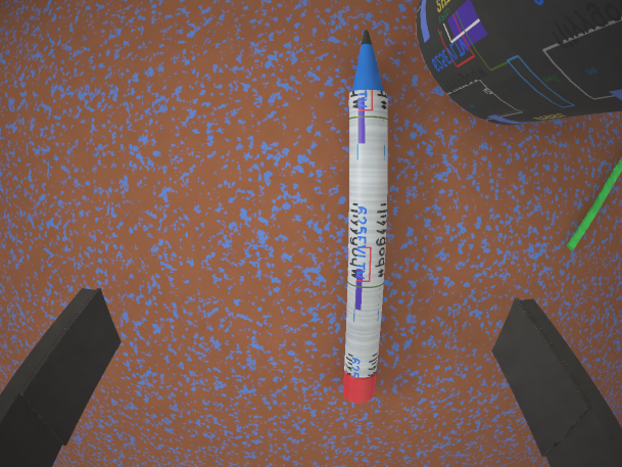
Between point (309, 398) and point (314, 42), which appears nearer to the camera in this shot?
point (314, 42)

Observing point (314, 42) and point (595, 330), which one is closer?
point (314, 42)

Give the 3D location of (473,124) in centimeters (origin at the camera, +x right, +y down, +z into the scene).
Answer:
(6.1, -4.1, 11.1)

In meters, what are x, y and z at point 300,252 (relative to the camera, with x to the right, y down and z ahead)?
(-0.004, 0.007, 0.121)

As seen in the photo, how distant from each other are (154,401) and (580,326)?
0.22 metres

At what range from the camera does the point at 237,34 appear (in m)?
0.10

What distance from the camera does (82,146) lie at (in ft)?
0.37

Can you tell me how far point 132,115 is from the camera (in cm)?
11.0

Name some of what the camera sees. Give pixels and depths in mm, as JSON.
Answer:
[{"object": "marker", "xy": [366, 225], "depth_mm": 106}]

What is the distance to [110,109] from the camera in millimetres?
110

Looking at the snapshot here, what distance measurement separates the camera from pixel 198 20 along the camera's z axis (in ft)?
0.34

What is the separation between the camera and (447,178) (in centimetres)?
11.6

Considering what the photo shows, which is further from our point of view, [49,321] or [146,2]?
[49,321]

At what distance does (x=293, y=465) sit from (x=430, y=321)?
10.3 centimetres

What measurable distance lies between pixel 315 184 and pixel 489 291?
8.5cm

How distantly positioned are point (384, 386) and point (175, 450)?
0.382ft

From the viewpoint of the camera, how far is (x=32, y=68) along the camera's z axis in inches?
4.09

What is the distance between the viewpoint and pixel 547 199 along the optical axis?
117 millimetres
